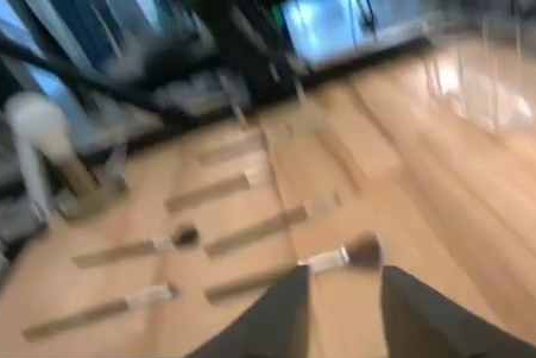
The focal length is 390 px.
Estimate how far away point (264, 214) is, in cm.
40.0
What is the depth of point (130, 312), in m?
0.339
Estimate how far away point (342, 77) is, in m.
0.653
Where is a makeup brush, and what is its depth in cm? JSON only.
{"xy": [165, 243], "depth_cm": 40.8}
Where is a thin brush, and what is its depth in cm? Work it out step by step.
Position in the image: (316, 207)
Endpoints: (207, 253), (339, 197)
Size in the image = √((339 − 207)² + (253 − 197)²) = 143 px
Actual size ≈ 14.1 cm
Depth = focal length × actual size ÷ size in the image = 390 × 14.1 ÷ 143 = 38.5 cm
